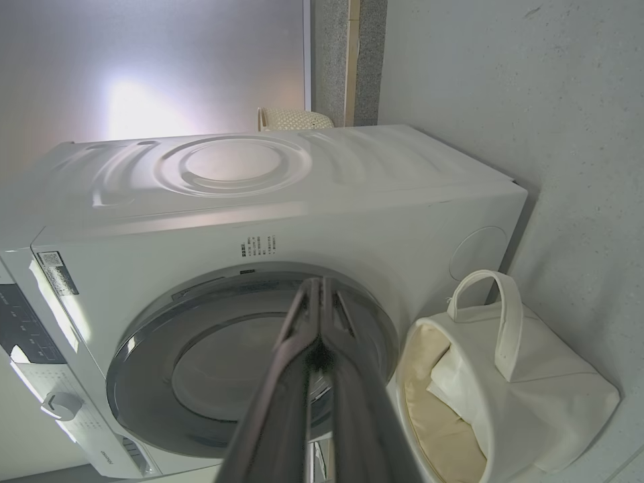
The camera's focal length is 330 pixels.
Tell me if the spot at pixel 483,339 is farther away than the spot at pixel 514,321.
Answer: Yes.
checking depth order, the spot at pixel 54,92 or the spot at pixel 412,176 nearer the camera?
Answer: The spot at pixel 412,176 is nearer the lens.
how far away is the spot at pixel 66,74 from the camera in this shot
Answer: That's 36.9 inches.
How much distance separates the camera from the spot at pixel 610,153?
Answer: Estimated at 15.9 inches.
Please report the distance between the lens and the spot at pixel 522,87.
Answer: About 19.9 inches from the camera.
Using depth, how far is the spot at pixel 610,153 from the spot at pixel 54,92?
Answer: Estimated: 51.9 inches.
